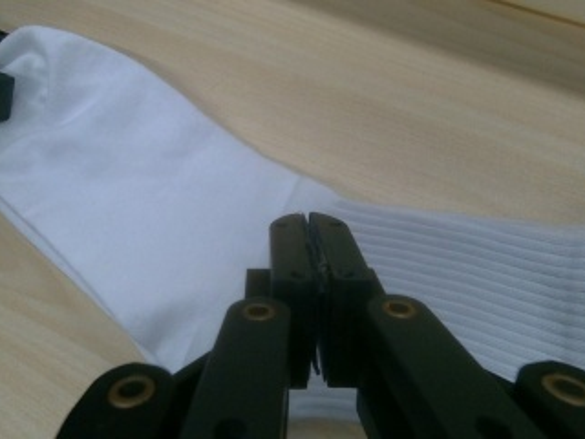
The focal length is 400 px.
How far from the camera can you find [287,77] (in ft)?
0.578

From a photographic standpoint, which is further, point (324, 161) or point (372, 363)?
point (324, 161)

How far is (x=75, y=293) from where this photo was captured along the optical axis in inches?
6.49

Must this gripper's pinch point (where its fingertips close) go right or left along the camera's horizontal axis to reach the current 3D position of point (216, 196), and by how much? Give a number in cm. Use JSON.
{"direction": "left", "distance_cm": 3.4}

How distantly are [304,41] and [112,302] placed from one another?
14.2 centimetres

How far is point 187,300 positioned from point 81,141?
9.7 centimetres

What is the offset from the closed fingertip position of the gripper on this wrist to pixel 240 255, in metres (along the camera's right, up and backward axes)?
(-0.023, -0.008, -0.044)

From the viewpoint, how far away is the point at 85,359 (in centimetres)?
15.6

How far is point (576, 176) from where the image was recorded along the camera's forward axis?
0.144 m

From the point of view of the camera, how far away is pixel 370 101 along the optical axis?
16.6 centimetres

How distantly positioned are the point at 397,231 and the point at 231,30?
0.405 ft

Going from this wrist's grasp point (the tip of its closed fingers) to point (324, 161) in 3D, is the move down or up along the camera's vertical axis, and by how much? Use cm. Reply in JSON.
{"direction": "up", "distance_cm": 3.0}

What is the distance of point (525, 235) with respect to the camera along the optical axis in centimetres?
14.2

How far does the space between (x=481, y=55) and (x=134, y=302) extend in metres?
0.172

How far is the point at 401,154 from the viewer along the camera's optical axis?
15.8 centimetres

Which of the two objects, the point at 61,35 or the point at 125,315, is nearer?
the point at 125,315

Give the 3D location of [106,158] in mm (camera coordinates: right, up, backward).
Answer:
(-87, 29, -181)

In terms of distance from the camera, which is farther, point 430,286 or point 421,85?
point 421,85

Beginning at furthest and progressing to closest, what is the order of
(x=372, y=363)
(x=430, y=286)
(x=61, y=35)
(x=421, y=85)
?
(x=61, y=35) → (x=421, y=85) → (x=430, y=286) → (x=372, y=363)

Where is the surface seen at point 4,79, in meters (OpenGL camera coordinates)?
(-0.141, 0.068, -0.184)

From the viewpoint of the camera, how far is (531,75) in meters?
0.157

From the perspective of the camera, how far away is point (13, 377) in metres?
0.159

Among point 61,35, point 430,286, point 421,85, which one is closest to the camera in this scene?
point 430,286

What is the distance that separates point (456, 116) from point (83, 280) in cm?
16.8

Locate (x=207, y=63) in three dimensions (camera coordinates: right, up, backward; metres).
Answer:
(-0.041, 0.074, -0.186)

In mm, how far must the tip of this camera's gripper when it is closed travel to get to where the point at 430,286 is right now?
58

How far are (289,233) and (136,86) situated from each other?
13.7 centimetres
